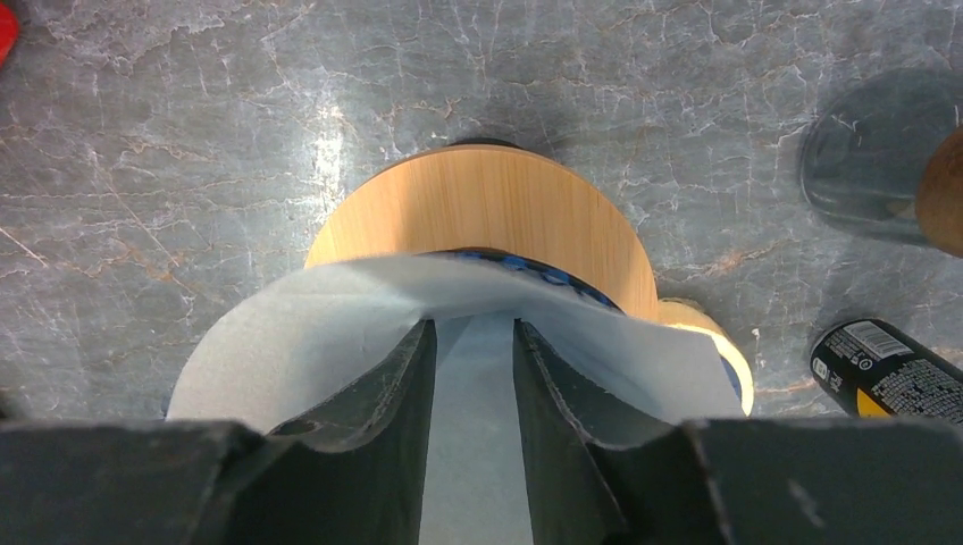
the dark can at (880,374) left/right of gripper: right
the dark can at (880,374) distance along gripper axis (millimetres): 44
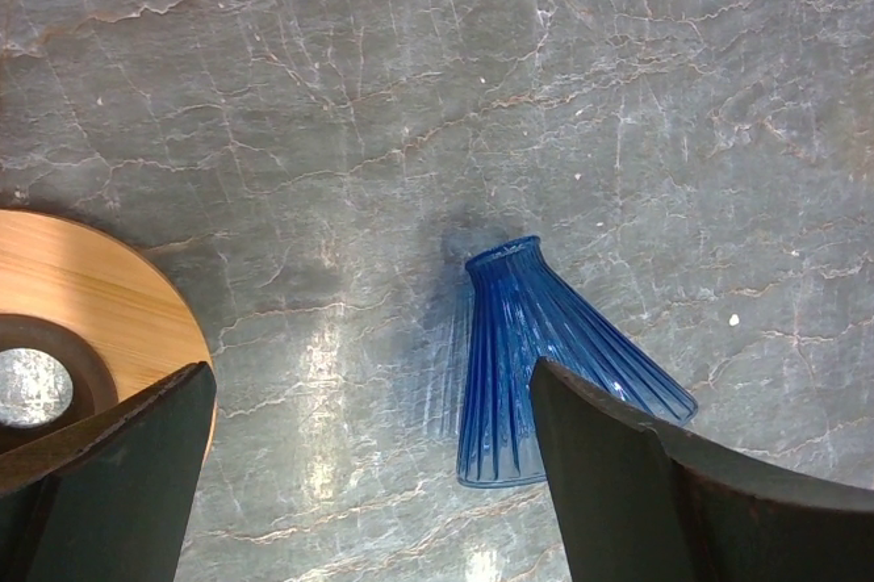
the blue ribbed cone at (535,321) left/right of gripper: right
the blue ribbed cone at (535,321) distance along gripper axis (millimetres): 51
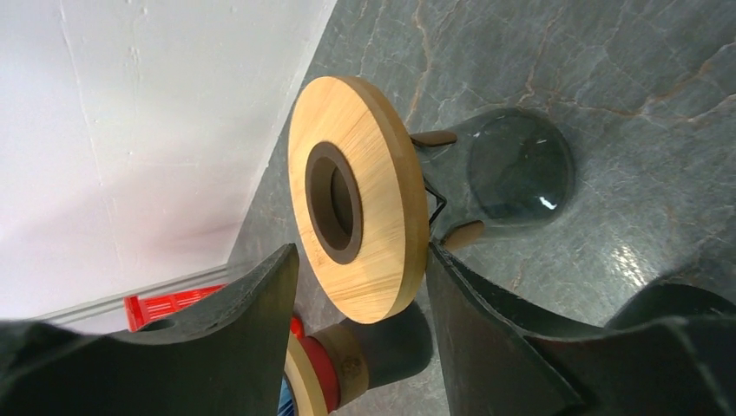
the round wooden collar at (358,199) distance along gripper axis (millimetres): 24
